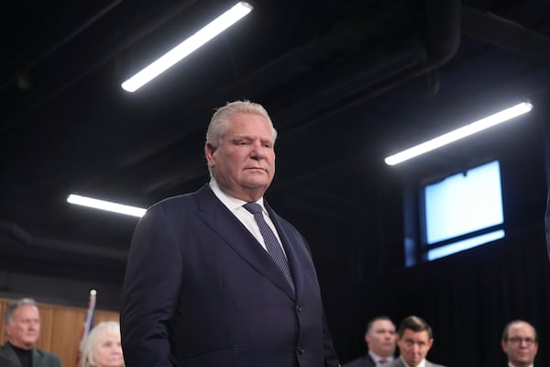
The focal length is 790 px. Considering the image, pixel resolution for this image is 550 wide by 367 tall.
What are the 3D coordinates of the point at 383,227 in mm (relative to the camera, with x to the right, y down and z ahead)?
(1321, 541, 9617)

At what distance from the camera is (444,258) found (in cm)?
831

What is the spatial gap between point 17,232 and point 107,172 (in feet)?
5.62

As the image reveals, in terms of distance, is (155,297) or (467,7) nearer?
(155,297)

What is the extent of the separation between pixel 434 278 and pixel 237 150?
22.4ft

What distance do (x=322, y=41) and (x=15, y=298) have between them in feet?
17.8

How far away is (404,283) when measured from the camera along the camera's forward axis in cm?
871

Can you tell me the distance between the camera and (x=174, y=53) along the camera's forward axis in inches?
211

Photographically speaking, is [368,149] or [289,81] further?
[368,149]

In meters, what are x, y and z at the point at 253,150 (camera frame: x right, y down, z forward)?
(-0.05, -0.08, 1.90)

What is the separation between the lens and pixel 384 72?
5.95 meters

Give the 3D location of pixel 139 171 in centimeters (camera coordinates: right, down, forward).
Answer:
(-139, -13, 814)

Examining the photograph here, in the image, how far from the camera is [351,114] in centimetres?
828

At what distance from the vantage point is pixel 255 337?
1.69 meters

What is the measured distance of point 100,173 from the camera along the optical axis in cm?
806

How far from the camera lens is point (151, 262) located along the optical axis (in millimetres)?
1732

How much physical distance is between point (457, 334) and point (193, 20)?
14.0 feet

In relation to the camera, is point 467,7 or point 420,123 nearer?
point 467,7

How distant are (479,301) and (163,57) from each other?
4237 mm

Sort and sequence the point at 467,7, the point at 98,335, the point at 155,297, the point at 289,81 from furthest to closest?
the point at 289,81
the point at 467,7
the point at 98,335
the point at 155,297

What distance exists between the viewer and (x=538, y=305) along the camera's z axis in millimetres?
7234

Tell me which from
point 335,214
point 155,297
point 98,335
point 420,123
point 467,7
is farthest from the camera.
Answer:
point 335,214

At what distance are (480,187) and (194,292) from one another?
7201 mm
